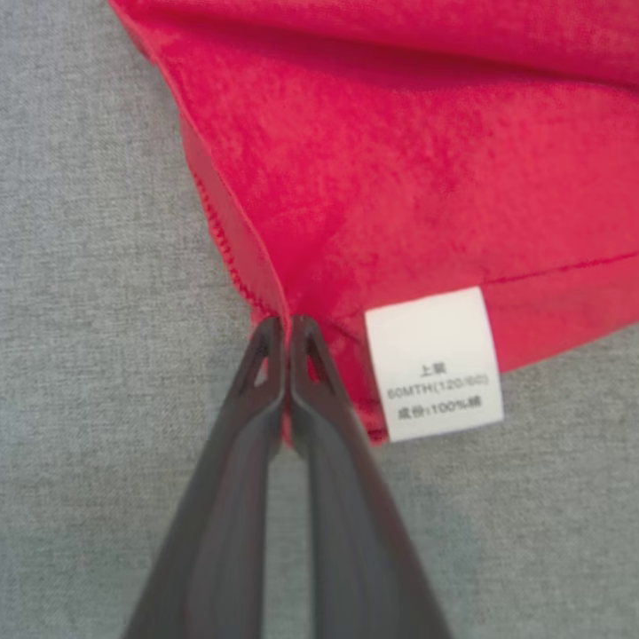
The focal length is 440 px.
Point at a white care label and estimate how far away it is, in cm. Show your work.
Position in the image: (428, 334)
Endpoints: (421, 298), (449, 432)
Size in pixels = √((449 - 421)² + (432 - 298)²) = 137 px
True size ≈ 3.1 cm
Distance = focal length × true size / size in pixels = 440 × 3.1 / 137 = 10.0 cm
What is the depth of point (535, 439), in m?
0.114
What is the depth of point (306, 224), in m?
0.111
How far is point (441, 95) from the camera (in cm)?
10.9
